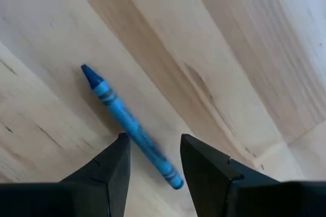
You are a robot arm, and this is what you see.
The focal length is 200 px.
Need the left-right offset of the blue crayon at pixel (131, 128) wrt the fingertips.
left 0.6 inches
